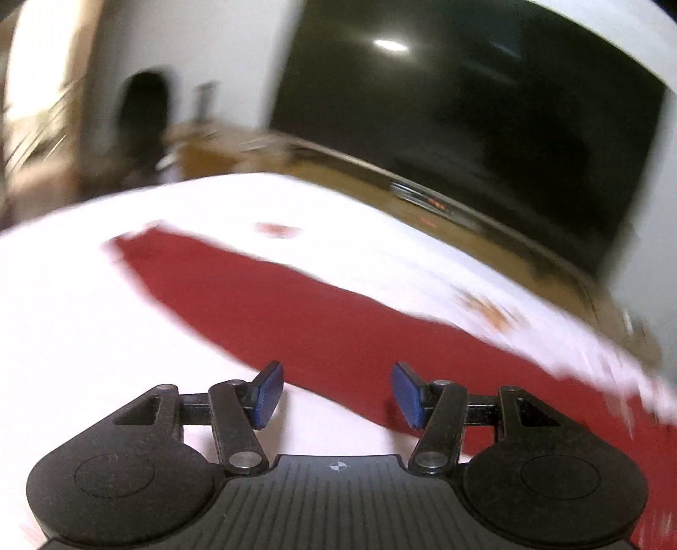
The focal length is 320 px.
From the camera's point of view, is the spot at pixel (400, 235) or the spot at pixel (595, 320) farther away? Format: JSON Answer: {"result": "spot at pixel (595, 320)"}
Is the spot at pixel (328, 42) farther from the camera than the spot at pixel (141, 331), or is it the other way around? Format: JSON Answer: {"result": "spot at pixel (328, 42)"}
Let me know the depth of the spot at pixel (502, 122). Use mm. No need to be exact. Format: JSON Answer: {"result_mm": 658}
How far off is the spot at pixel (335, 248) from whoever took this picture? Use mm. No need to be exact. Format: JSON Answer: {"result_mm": 315}
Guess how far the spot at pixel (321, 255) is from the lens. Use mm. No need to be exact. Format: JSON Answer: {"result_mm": 293}
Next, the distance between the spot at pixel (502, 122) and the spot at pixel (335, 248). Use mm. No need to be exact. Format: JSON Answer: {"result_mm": 678}
